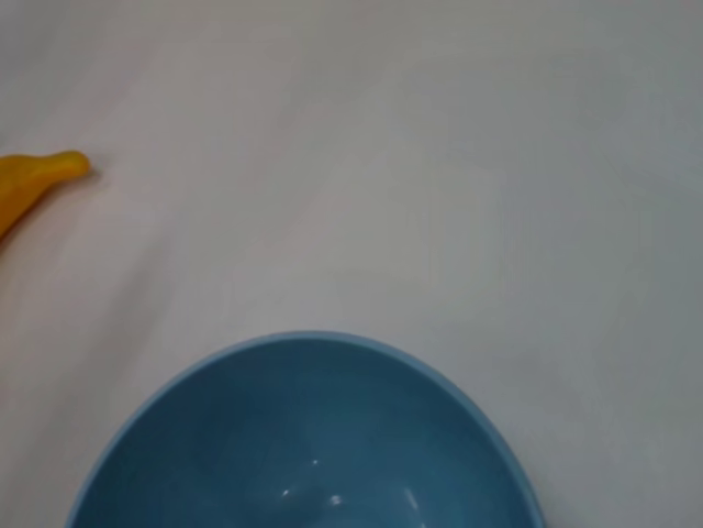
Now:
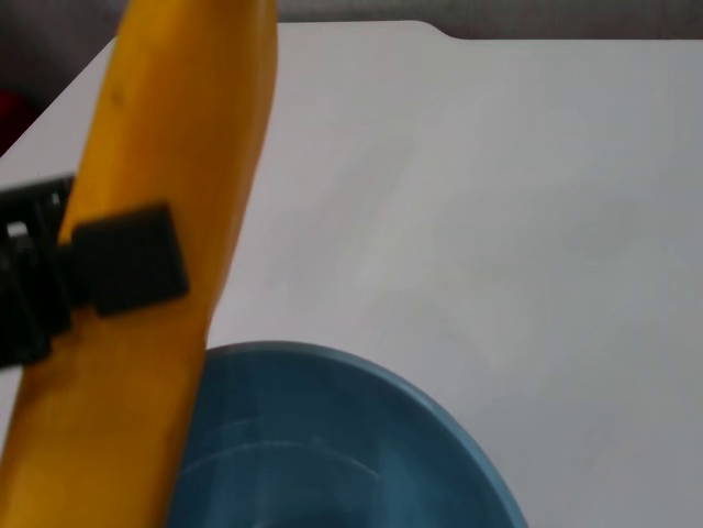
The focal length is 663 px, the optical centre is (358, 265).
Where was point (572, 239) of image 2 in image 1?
[458, 38]
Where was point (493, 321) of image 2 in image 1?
[371, 122]
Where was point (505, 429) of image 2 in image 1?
[372, 222]
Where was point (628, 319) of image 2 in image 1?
[501, 115]
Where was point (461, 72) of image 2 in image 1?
out of view
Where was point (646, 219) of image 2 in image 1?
[532, 16]
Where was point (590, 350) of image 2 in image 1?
[460, 146]
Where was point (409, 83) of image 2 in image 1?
out of view
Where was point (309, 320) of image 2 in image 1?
[188, 126]
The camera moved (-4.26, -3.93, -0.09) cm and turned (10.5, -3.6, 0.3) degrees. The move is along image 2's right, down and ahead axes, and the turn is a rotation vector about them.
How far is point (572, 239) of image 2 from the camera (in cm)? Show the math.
Same point in image 1: (458, 38)
Lens distortion: small
Without the rotation = (458, 38) rotated by (-10.5, 3.6, -0.3) degrees = (495, 165)
Parallax in x = 495 - 572 = -77 px
Pixels from centre = 495 - 358 = 137 px
Depth = (focal length * move right - pixels from centre * move ahead) / parallax = (663 * (-4.26) - 137 * (-0.09)) / (-77) = (-2824.38 - (-12.33)) / (-77) = -2812.05 / (-77) = 36.5 cm
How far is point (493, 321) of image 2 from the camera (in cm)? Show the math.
Same point in image 1: (371, 122)
Lens distortion: small
Without the rotation = (371, 122) rotated by (-10.5, 3.6, -0.3) degrees = (412, 245)
Parallax in x = 412 - 493 = -81 px
Pixels from centre = 412 - 358 = 54 px
Depth = (focal length * move right - pixels from centre * move ahead) / parallax = (663 * (-4.26) - 54 * (-0.09)) / (-81) = (-2824.38 - (-4.86)) / (-81) = -2819.52 / (-81) = 34.8 cm
